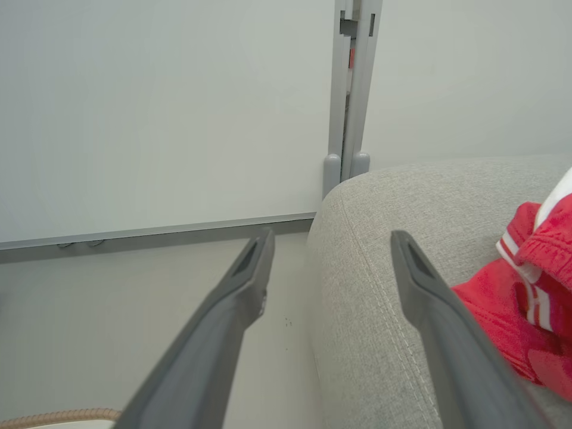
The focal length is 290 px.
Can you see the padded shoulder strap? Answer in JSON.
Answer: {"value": false}
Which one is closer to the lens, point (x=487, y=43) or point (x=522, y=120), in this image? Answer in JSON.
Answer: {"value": "point (x=487, y=43)"}
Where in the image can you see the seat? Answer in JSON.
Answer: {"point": [369, 211]}
